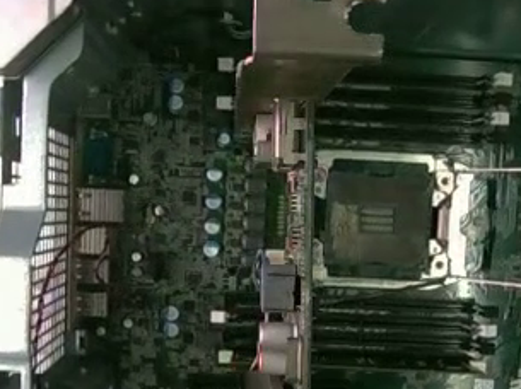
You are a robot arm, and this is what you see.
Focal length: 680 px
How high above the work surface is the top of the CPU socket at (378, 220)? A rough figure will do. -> 2 centimetres.
